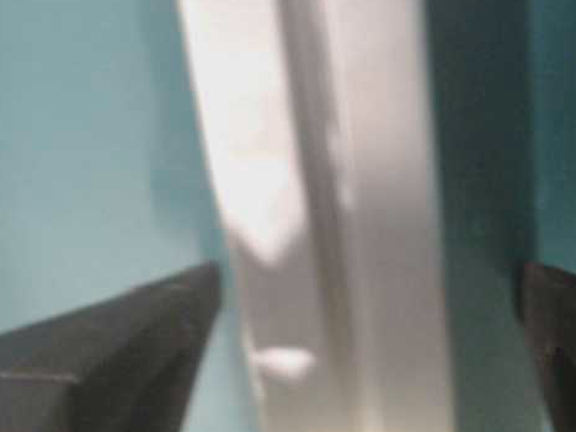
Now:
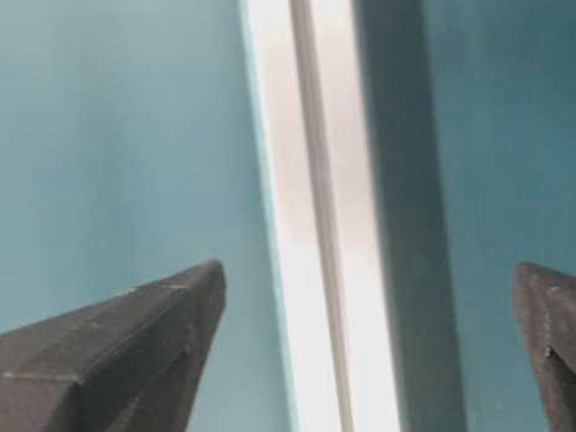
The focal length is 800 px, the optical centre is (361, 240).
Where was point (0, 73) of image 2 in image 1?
out of view
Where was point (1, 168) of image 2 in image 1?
out of view
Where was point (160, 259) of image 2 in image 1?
[35, 213]
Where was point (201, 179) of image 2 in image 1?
[92, 76]
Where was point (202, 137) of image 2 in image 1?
out of view
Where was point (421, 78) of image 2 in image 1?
out of view
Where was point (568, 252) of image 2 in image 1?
out of view
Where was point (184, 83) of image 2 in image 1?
out of view
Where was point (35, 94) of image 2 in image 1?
out of view
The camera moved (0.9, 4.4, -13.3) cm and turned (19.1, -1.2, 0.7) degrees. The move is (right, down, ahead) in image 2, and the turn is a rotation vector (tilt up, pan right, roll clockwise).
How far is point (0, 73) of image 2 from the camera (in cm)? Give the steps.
Same point in image 1: out of view, so can't triangulate
Estimated depth ≈ 29.0 cm
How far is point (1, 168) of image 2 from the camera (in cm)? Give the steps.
Same point in image 1: out of view, so can't triangulate
Estimated depth ≈ 29.4 cm
